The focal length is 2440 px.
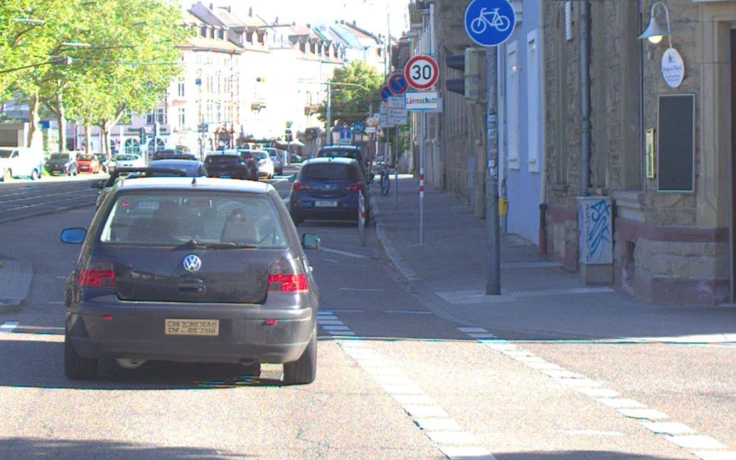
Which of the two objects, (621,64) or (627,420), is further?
(621,64)

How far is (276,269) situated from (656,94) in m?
13.2

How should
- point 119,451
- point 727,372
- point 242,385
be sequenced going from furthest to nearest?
point 727,372 > point 242,385 > point 119,451

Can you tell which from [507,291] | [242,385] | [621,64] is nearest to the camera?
[242,385]

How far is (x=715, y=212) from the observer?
80.4 feet

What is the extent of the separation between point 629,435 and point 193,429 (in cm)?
251

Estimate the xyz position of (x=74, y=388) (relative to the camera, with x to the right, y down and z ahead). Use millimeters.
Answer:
(-1943, 1041, 16060)

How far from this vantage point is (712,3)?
24417mm

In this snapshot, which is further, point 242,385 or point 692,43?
point 692,43

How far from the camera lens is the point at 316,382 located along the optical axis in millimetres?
15968

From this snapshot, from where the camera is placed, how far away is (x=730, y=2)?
2406 cm

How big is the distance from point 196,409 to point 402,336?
23.3 ft

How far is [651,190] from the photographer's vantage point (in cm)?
2803

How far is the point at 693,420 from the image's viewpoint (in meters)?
14.9

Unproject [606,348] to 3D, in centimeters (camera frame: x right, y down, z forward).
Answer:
(202, 99, 2080)

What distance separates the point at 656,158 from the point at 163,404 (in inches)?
540

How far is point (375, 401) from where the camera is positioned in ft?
51.5

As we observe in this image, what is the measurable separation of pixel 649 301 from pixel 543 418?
11.3 meters

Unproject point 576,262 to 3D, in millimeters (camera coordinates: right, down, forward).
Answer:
(2927, 453, 34491)

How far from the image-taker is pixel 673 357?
1993 centimetres

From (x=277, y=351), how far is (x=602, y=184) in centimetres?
1701

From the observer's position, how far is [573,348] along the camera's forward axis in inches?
822

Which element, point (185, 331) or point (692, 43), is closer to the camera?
point (185, 331)
